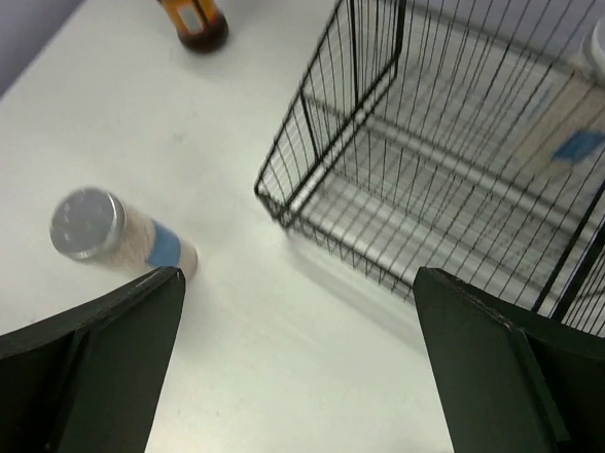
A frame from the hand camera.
Query: What is the distance between the camera and point <337, 76>?
Result: Its depth is about 48.5cm.
Query: please estimate depth for point <236, 261>
Result: That's 43.3cm.
Query: Is point <104, 413> less than 15cm away from where the picture was taken? Yes or no?
Result: Yes.
